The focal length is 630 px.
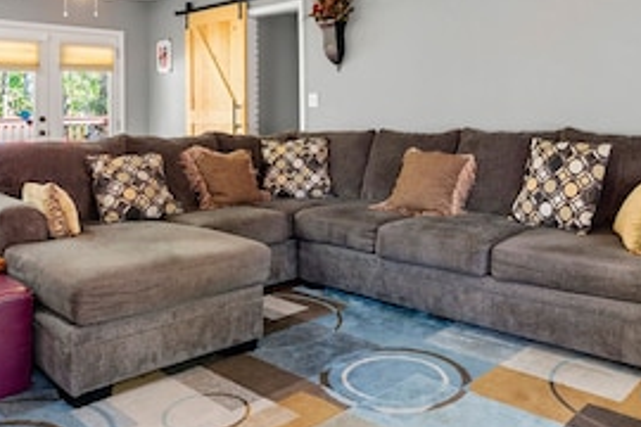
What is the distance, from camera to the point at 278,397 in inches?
107

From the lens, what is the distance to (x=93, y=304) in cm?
261

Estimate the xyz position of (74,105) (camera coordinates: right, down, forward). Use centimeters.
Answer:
(-277, -126, 717)

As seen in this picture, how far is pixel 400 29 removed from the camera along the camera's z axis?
4849 mm

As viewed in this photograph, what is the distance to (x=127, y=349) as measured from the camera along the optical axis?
2.77 m

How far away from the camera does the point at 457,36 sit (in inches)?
176

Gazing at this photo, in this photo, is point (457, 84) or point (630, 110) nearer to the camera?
point (630, 110)

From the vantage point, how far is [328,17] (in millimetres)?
5165

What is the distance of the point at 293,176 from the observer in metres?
4.79

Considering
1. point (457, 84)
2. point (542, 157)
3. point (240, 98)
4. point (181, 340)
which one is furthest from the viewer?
point (240, 98)

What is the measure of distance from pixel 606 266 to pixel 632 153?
3.03 ft

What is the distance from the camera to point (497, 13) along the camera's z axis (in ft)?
13.8

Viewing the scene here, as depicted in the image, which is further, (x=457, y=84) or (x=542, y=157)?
(x=457, y=84)

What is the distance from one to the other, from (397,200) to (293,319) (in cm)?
103

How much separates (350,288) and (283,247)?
1.73 ft

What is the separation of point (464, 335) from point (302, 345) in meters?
0.83

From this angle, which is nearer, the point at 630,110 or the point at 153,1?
the point at 630,110

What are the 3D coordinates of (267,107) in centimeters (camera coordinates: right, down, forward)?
(-59, -122, 704)

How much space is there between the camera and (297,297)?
4.07 m

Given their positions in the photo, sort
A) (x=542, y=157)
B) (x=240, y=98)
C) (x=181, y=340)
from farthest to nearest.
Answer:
(x=240, y=98), (x=542, y=157), (x=181, y=340)

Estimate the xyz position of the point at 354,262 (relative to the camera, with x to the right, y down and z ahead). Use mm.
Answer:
(218, 268, 3923)

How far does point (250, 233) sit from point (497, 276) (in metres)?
1.54

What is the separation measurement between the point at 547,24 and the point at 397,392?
2.59m
